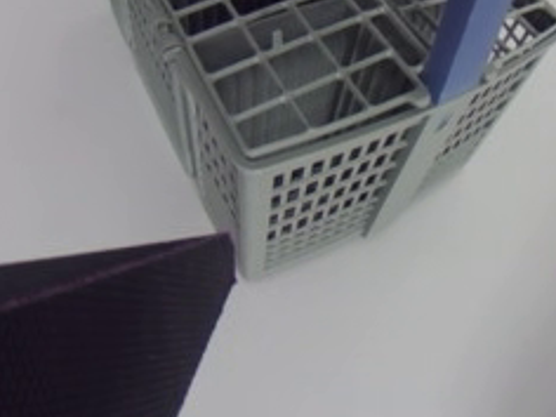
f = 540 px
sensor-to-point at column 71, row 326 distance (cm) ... 6.1
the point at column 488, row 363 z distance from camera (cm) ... 31.0
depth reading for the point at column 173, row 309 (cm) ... 8.6
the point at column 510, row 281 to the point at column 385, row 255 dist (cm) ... 8.9
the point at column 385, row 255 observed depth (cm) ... 35.7
